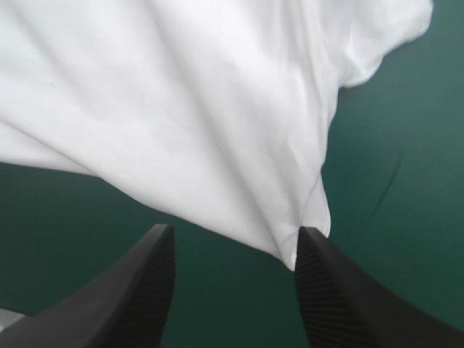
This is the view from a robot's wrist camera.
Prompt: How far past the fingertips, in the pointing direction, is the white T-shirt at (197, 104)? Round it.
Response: 10 cm forward.

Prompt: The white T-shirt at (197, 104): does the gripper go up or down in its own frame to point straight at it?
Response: The gripper should go up.

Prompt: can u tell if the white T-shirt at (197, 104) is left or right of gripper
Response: The white T-shirt at (197, 104)? left.

